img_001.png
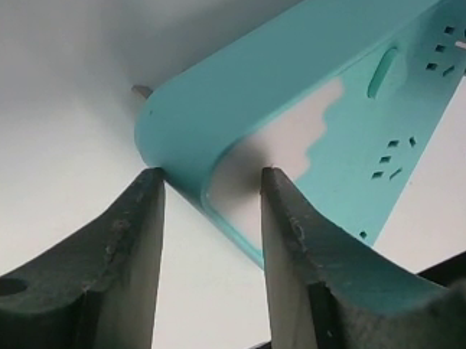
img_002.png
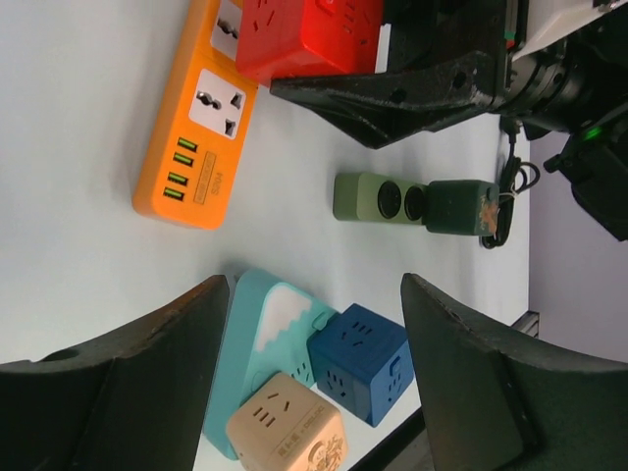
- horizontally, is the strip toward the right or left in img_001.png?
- Right
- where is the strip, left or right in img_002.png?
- Left
